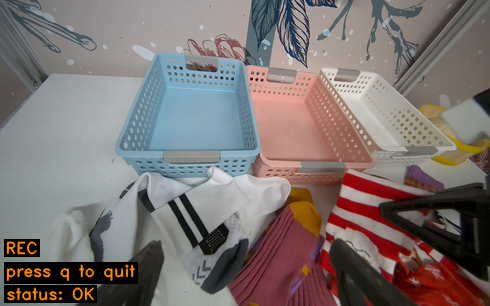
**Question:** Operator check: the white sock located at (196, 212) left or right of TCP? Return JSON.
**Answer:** {"answer": "left"}

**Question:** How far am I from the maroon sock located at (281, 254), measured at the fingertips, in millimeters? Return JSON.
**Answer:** {"answer_mm": 182}

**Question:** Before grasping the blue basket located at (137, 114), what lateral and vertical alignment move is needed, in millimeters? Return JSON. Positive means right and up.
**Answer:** {"right_mm": -183, "up_mm": 5}

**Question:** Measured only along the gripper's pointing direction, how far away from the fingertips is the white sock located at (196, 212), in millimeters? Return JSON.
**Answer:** {"answer_mm": 132}

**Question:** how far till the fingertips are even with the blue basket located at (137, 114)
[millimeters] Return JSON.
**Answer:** {"answer_mm": 228}

